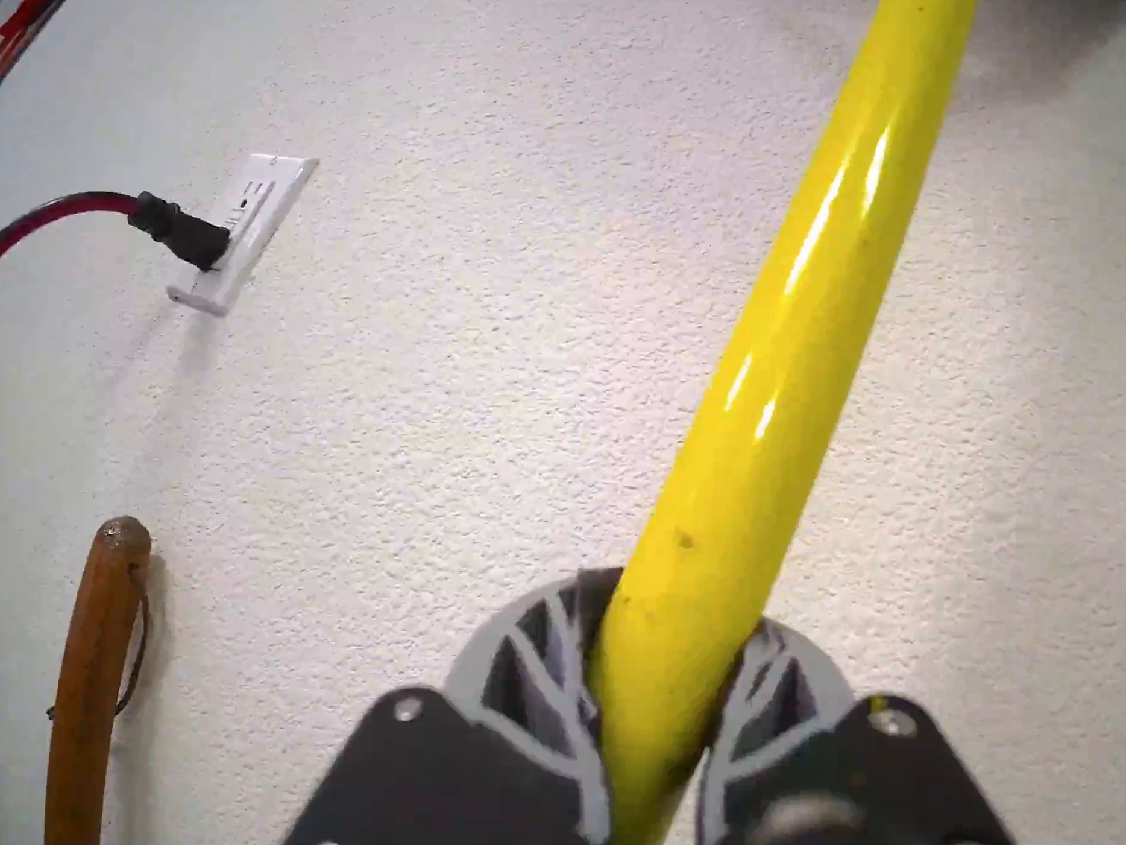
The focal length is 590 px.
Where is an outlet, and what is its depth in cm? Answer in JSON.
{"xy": [249, 208], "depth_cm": 33.0}
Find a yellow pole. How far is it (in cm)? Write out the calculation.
Pixel: (689, 599)
Edge pixels: (728, 346), (845, 397)
Span in the image = √((845 − 728)² + (397 − 346)²) = 128 px
True span ≈ 2.0 cm
Distance = focal length × true span ÷ span in the image = 590 × 2.0 ÷ 128 = 9.2 cm
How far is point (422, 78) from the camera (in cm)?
34.2
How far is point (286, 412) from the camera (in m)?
0.28
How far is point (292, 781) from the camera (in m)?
0.23
